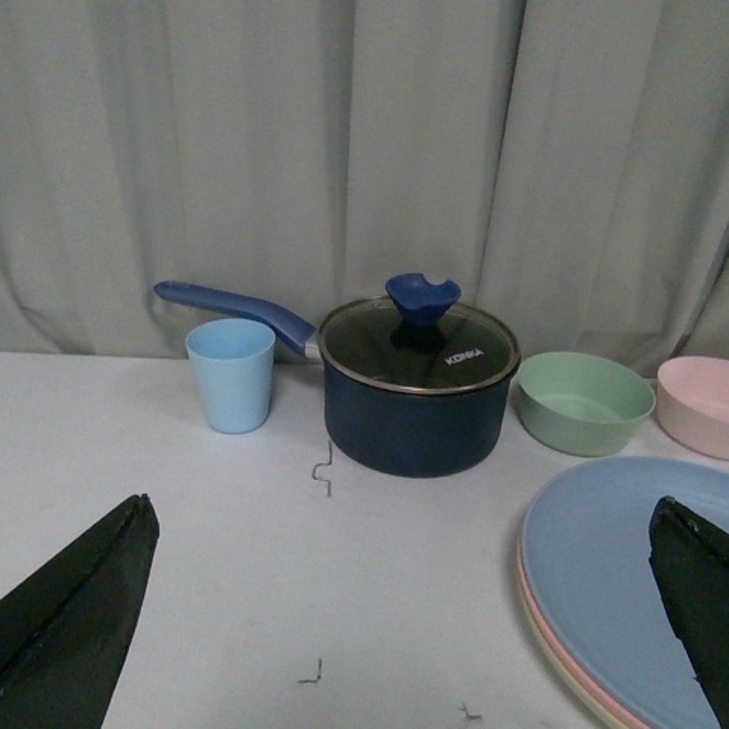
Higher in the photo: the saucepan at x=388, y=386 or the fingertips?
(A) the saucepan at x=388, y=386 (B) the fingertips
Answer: A
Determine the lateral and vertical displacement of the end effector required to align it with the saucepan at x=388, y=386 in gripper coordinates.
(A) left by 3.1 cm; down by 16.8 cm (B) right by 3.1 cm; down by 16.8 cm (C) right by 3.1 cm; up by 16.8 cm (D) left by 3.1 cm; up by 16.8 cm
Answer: B
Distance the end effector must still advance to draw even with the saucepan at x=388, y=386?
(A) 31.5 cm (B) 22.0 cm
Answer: A
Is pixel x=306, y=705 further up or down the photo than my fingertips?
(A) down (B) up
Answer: A
